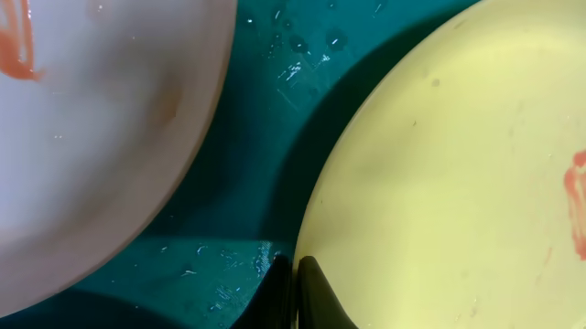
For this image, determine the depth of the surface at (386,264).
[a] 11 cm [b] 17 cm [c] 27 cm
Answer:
[a] 11 cm
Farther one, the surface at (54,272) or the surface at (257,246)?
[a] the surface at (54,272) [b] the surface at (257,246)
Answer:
[b] the surface at (257,246)
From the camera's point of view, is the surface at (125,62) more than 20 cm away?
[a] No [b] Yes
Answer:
[a] No
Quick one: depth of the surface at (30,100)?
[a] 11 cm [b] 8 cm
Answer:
[b] 8 cm
